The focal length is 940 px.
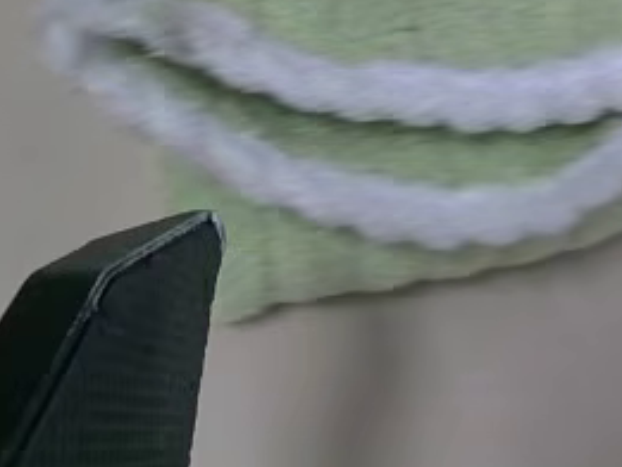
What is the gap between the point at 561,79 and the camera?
5.92 inches

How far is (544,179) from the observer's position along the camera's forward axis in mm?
151

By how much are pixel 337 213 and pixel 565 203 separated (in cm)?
3.8

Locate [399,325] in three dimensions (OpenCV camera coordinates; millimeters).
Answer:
(14, 14, 150)

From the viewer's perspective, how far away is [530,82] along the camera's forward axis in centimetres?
14.9

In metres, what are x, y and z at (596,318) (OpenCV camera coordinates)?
(0.047, 0.014, 0.152)

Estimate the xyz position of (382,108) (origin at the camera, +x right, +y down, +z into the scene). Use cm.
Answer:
(1.1, -2.0, 14.8)

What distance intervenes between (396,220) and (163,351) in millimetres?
66

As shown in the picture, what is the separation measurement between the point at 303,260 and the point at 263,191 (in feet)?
0.040

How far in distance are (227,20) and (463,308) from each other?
5.9 centimetres

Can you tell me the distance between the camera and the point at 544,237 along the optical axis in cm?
15.2

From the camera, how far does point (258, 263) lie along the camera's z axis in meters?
0.147

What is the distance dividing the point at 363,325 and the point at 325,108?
0.113 ft

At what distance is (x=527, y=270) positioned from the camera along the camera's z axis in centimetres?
15.6

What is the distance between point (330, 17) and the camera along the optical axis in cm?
15.2

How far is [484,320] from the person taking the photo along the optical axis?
0.151 meters

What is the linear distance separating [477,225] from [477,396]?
0.027 meters

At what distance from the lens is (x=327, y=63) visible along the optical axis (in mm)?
147
